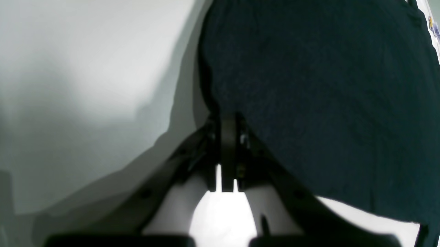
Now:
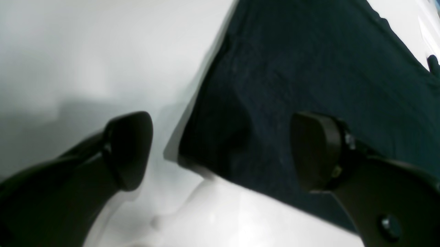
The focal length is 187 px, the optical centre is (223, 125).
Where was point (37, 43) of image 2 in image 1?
out of view
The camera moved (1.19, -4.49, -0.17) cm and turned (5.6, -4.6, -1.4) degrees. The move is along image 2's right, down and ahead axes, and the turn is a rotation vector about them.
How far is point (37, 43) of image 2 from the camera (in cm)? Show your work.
Match in image 1: out of view, so can't triangulate
Depth by eye ≈ 10.8 cm
